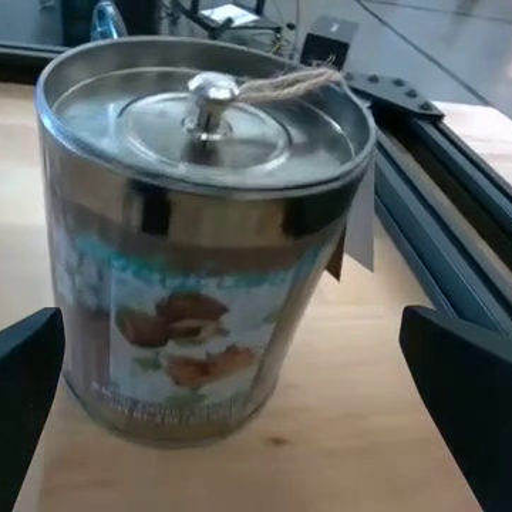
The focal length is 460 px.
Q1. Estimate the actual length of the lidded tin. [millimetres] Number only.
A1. 111

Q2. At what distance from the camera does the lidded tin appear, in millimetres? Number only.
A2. 85

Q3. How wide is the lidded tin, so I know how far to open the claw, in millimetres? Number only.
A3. 68

